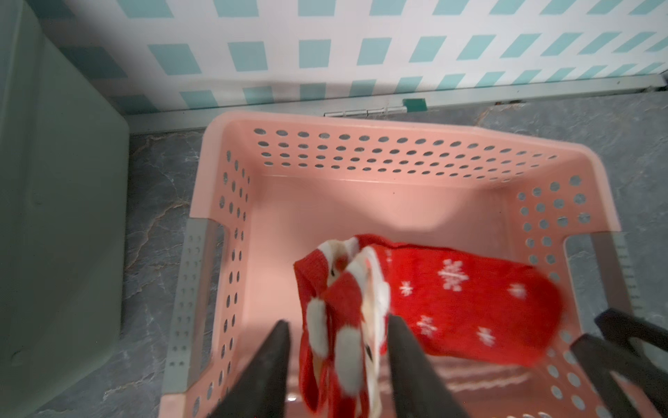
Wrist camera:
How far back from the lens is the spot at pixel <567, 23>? about 25.7 centimeters
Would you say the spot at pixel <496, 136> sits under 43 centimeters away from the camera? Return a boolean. true
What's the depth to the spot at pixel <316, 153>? about 18.6 centimeters
